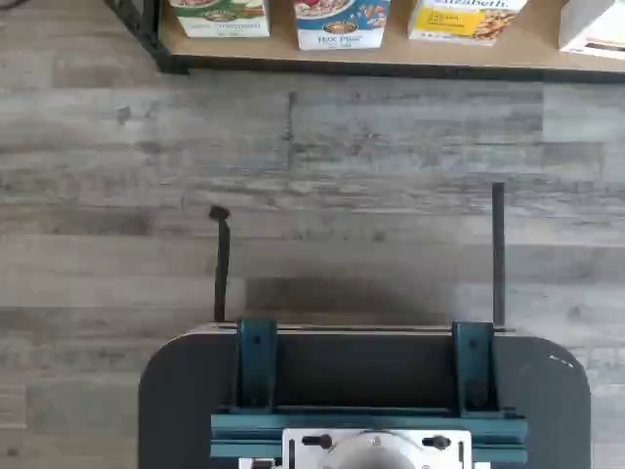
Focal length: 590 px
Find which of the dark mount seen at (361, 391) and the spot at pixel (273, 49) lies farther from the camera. the spot at pixel (273, 49)
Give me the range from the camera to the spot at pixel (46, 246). 39.5 inches
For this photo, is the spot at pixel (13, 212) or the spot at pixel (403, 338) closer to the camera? the spot at pixel (403, 338)
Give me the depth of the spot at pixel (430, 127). 38.9 inches
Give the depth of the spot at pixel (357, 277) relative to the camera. 38.9 inches
